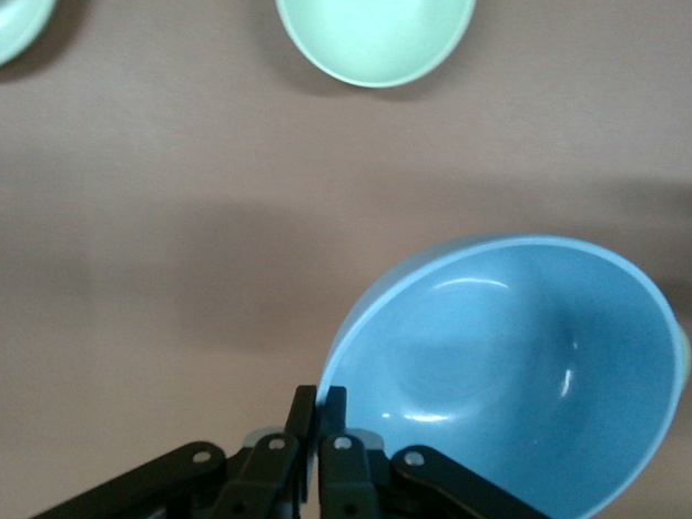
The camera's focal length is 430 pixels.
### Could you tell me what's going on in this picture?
A black gripper is holding a blue bowl by its rim above a plain greyish-beige surface, with pale green rounded dishes partly in view at the top.

### I want to know how far the spot at (583,203) is from the camera. Roughly is fine. Reply in plain English.
Looks like 386 mm.

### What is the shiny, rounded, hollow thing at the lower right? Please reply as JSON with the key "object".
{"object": "bowl"}

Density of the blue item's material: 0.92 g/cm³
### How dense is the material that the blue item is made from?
The blue item's material has a density of 0.92 g/cm³.

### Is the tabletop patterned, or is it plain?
Plain, with soft shadows

